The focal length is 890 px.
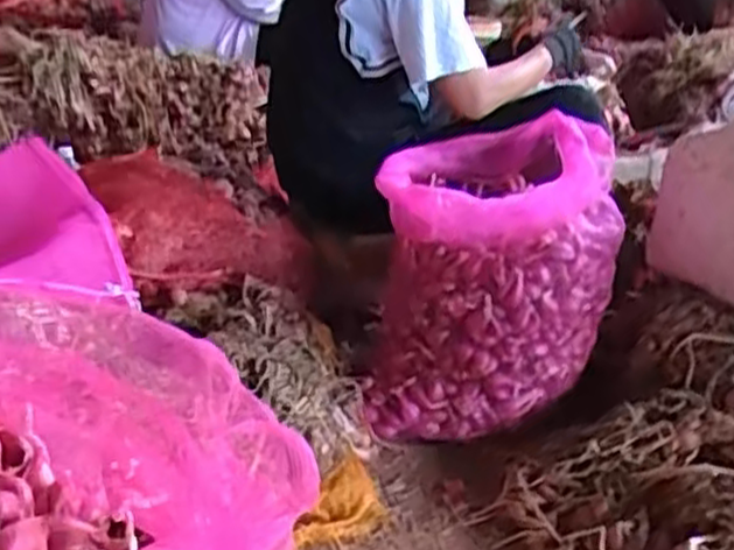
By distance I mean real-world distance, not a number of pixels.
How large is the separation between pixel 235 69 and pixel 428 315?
3.694 ft

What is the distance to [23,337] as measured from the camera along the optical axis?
112.3 centimetres

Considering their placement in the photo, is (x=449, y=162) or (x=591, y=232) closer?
(x=591, y=232)

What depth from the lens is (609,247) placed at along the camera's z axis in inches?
50.20

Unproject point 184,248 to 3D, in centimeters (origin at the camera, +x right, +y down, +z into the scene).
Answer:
(-29.1, -4.2, 140.4)

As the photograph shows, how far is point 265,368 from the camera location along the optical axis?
1.218m

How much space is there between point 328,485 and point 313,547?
0.085 metres

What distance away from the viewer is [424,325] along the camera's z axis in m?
1.262

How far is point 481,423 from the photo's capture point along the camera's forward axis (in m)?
1.263

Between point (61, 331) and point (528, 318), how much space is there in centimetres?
62.5

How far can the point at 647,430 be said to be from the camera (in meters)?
1.160

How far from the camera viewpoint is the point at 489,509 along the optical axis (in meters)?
1.168

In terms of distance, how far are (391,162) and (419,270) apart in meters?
0.174

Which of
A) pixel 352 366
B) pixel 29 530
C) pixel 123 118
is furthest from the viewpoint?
pixel 123 118

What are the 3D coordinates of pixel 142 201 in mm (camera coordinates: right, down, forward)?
(-375, -124, 1468)

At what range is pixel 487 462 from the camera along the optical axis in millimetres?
1265

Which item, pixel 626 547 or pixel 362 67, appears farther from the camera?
pixel 362 67

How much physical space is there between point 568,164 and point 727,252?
270 millimetres

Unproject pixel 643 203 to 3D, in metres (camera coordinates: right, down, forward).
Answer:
(0.511, -0.133, 1.674)

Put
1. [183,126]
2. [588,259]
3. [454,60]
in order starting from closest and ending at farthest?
[588,259] < [454,60] < [183,126]

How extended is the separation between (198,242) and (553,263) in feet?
1.860

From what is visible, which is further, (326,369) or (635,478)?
(326,369)

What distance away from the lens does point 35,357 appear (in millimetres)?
1129
